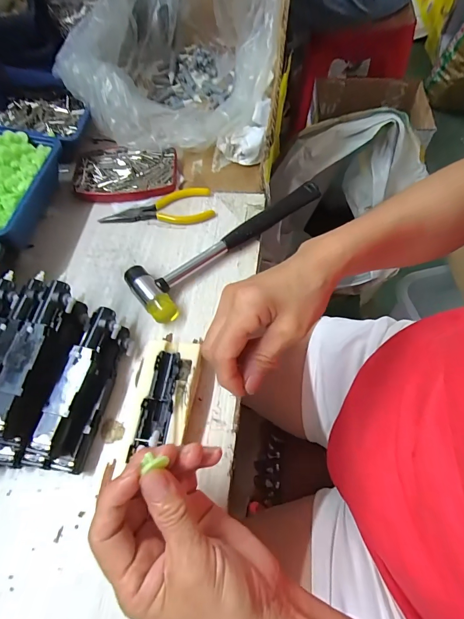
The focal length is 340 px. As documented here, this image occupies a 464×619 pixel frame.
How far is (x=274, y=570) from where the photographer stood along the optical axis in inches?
7.40

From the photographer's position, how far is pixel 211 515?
206 mm

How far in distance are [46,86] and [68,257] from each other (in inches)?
9.92

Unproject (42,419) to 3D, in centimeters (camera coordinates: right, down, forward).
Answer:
(-13.7, 8.0, 24.3)

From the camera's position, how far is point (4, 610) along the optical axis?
22.2cm

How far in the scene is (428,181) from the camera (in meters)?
0.300

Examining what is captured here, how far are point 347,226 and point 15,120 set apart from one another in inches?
16.64

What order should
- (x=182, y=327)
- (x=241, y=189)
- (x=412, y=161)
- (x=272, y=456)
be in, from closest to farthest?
(x=182, y=327) < (x=241, y=189) < (x=272, y=456) < (x=412, y=161)

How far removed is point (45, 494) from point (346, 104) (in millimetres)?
1202

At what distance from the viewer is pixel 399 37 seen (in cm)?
107.4

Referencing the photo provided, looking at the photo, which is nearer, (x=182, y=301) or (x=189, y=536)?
(x=189, y=536)

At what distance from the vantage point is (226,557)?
6.75 inches

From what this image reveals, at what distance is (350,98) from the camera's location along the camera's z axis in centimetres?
101.8

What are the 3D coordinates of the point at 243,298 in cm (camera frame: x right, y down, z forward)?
(0.7, -0.7, 21.3)

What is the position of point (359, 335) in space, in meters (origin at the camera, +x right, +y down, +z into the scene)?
(0.156, 0.031, 0.413)

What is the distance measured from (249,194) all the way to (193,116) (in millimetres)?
120

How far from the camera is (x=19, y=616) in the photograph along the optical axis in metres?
0.221

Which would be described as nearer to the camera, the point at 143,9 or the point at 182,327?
the point at 182,327

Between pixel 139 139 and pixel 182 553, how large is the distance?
397 mm

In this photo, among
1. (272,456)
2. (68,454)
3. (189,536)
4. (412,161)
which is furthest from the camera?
(412,161)

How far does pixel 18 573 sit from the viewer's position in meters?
0.232

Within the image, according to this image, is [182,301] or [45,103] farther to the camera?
[45,103]

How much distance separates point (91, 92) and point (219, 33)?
0.246 meters
